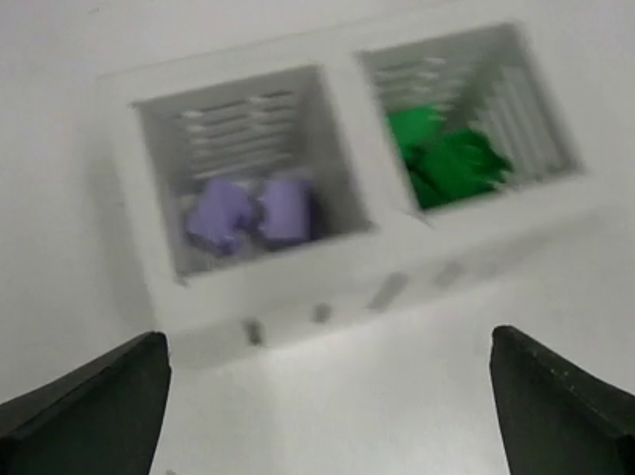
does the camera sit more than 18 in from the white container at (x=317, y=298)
no
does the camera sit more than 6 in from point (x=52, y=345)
yes
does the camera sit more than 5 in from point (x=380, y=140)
yes
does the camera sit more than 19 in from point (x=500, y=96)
no
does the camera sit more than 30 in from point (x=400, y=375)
no
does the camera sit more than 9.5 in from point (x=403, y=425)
yes
